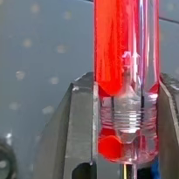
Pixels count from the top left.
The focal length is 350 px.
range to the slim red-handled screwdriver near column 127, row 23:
11.0 cm
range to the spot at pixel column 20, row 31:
23.5 cm
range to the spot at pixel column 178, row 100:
10.1 cm
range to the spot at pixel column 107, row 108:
11.3 cm
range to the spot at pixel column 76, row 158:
8.3 cm
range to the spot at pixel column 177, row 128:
9.0 cm
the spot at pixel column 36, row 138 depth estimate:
26.7 cm
